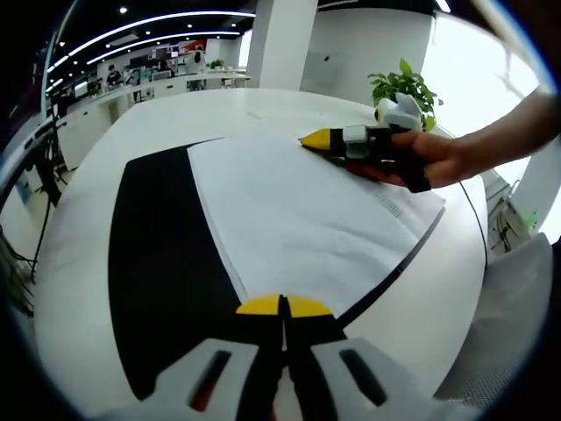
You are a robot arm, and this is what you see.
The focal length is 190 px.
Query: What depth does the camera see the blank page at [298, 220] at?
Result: 176 millimetres
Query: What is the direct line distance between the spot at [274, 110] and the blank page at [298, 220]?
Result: 430 millimetres
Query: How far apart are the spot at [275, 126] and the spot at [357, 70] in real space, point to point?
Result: 2851 millimetres
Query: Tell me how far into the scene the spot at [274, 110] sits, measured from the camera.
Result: 483 millimetres
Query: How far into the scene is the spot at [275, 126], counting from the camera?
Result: 374 millimetres
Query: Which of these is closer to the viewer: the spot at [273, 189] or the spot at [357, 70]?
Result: the spot at [273, 189]
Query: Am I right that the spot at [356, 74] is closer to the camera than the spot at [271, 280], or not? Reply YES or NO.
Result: NO
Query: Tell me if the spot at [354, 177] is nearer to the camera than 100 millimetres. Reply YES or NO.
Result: NO
